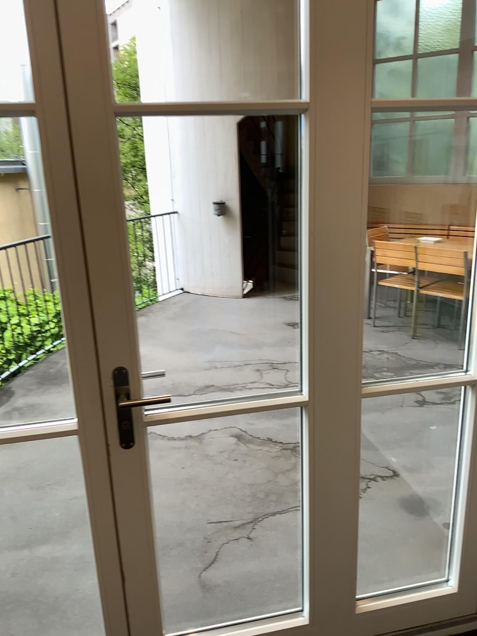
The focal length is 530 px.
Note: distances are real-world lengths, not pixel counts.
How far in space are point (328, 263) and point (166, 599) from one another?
1431 millimetres

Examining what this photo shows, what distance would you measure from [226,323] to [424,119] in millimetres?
2305

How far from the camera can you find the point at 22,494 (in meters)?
2.64

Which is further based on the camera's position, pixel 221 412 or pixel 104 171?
pixel 221 412

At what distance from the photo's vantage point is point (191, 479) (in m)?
2.74

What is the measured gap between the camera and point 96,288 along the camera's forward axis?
1279mm

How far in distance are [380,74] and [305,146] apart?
1452 millimetres

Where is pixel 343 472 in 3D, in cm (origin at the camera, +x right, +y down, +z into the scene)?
(31, 48, 157)

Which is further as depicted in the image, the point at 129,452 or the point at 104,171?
the point at 129,452

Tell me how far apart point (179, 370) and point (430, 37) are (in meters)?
2.81

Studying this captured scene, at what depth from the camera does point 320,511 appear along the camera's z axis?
62.8 inches

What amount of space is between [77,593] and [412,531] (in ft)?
4.63

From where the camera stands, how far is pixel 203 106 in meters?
1.29

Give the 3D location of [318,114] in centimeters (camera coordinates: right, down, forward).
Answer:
(20, -48, 129)

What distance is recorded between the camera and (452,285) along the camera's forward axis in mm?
2115

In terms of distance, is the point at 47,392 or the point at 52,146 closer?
the point at 52,146

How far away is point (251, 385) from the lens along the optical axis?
3.95 meters

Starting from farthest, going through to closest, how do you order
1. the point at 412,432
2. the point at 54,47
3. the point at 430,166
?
the point at 412,432, the point at 430,166, the point at 54,47

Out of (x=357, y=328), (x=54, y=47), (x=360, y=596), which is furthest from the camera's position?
(x=360, y=596)

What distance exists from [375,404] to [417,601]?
1.19 meters

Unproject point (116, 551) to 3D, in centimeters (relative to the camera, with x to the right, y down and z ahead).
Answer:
(-34, 68, 149)

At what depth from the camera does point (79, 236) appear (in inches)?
49.3

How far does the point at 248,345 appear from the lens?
13.7ft
